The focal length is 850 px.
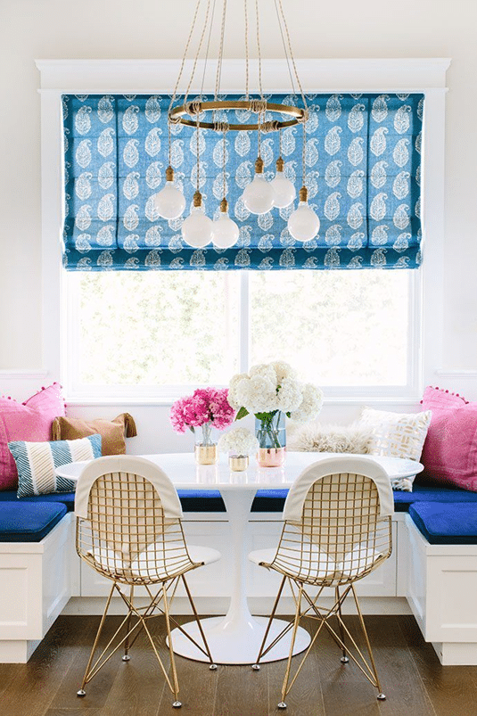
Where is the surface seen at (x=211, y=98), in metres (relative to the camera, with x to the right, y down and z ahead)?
(-0.15, -1.46, 4.82)

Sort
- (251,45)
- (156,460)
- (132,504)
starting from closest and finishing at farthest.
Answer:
(132,504) < (156,460) < (251,45)

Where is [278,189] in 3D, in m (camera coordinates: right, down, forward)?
(0.16, -0.67, 3.40)

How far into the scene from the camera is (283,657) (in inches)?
134

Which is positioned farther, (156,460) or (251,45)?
(251,45)

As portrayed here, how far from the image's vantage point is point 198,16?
4.78 m

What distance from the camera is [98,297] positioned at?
4934 mm

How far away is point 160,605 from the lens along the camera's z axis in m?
4.03

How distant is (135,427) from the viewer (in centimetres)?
476

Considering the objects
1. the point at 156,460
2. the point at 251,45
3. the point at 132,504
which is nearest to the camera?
the point at 132,504

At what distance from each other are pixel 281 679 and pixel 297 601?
30 cm

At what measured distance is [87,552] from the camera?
3.21 meters

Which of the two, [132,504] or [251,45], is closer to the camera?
[132,504]

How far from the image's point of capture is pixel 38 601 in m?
3.43

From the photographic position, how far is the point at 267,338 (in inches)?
193

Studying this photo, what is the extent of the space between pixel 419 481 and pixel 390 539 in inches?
51.8

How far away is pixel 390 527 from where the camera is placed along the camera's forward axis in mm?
3035

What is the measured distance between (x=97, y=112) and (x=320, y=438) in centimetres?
220

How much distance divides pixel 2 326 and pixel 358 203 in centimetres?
213

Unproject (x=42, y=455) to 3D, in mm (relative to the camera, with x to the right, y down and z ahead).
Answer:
(-929, 460, 4039)

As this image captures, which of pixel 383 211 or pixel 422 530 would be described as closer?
pixel 422 530

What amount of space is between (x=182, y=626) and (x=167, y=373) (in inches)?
64.4

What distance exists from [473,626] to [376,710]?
636 mm
